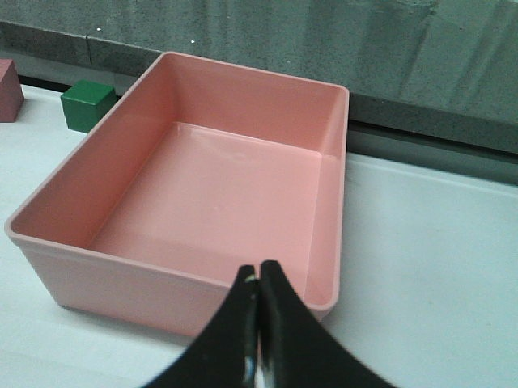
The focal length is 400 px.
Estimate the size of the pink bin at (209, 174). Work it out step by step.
True size ≈ 23.9 cm
Edges: (56, 168), (341, 226)
Size in pixels = √((341 - 56)² + (226 - 168)²) = 291 px
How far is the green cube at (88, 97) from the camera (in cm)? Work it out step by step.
True size ≈ 6.7 cm
Edges: (66, 122), (101, 84)
Size in pixels = √((101 - 66)² + (122 - 84)²) = 52 px
Depth = focal length × true size / size in pixels = 400 × 6.7 / 52 = 51.5 cm
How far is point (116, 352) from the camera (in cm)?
32.6
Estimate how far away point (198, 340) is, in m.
0.07
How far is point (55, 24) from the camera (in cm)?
53.6
